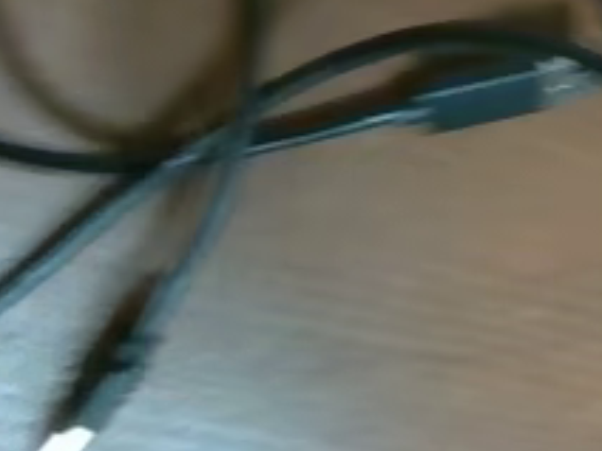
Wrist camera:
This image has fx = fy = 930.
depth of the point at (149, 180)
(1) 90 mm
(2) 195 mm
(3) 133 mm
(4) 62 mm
(2) 195 mm
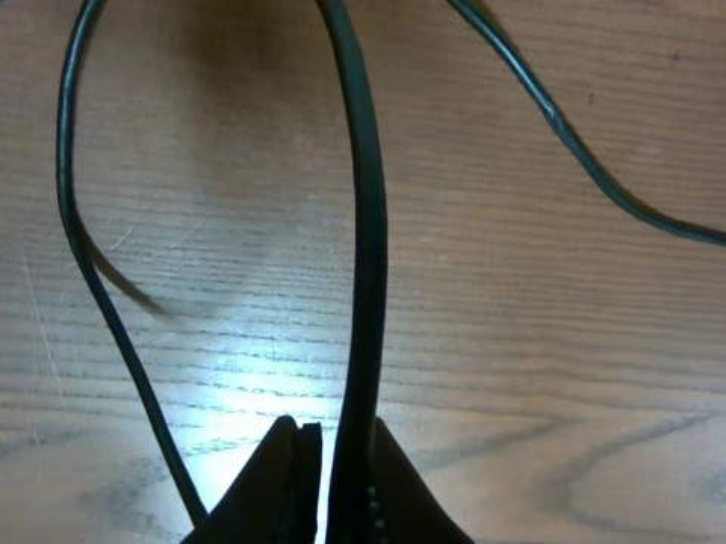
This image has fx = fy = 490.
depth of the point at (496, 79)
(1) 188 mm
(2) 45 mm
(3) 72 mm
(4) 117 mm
(1) 188 mm
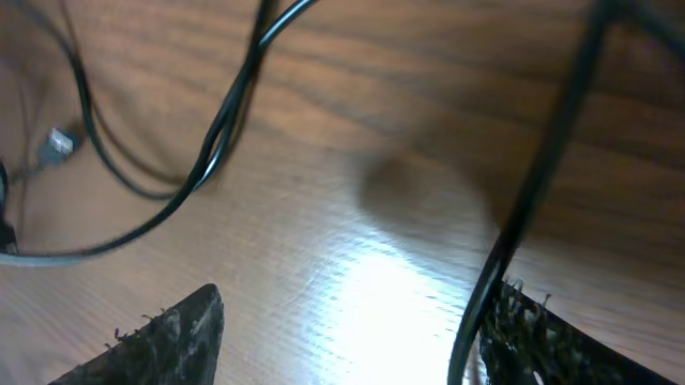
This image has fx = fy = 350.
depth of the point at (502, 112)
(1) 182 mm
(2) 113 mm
(2) 113 mm
